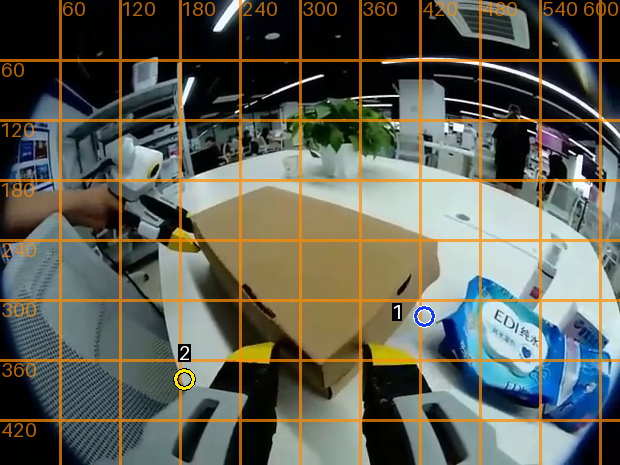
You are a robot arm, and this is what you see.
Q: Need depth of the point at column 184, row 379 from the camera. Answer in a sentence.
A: The image puts the point at column 184, row 379 at a depth of 0.149 m.
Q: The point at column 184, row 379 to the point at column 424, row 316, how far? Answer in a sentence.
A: distance from the point at column 184, row 379 to the point at column 424, row 316 is roughly 0.278 m
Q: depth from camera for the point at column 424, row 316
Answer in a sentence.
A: Measured from the camera, the point at column 424, row 316 is 0.209 m away.
